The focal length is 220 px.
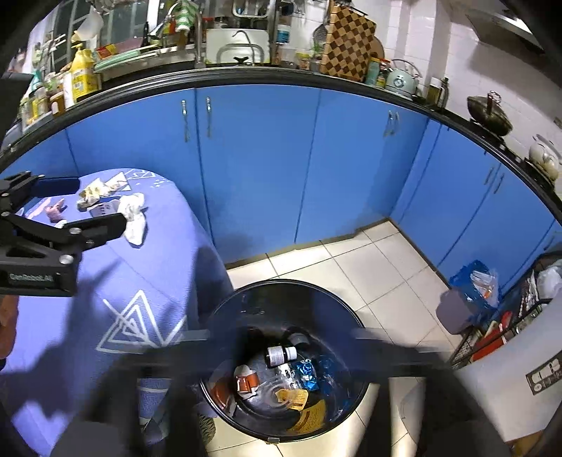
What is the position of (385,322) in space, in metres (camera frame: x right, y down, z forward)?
(0.447, 0.356, 0.792)

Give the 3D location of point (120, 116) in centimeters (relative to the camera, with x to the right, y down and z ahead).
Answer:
(-38.6, -29.3, 34.6)

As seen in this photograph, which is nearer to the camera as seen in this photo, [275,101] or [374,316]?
[275,101]

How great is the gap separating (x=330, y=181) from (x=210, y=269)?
65.7 cm

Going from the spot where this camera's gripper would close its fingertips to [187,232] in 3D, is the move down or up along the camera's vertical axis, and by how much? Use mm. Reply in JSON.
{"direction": "up", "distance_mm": 44}

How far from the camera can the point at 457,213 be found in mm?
796

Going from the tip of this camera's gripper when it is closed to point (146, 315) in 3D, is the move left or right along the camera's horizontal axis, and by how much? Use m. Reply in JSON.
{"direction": "left", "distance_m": 0.130}

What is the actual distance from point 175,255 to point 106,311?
4.18 inches

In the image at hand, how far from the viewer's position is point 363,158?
0.794m

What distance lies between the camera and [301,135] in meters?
0.623

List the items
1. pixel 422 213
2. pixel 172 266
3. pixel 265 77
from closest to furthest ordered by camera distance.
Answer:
pixel 172 266
pixel 265 77
pixel 422 213

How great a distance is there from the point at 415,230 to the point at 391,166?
436mm

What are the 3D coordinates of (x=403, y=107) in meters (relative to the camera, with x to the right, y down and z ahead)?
(0.518, -0.554, 0.676)

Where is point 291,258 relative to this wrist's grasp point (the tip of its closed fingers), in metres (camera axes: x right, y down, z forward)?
(0.046, 0.057, 0.876)

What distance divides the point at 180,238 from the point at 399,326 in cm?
91.2

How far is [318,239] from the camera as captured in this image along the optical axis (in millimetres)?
1049

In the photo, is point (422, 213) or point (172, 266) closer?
point (172, 266)

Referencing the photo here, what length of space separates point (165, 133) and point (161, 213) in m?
0.305

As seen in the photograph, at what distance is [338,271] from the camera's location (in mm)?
976

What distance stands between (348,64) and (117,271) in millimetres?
1258

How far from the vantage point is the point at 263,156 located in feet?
2.060

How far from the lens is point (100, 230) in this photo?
0.307 ft

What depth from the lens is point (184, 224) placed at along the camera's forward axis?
26.5 cm

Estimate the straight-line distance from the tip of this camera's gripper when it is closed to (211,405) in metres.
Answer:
0.157

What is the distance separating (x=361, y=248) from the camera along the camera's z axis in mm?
1101

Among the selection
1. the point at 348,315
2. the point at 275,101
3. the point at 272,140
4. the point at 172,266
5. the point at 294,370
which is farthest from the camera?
the point at 272,140

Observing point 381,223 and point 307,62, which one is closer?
point 307,62
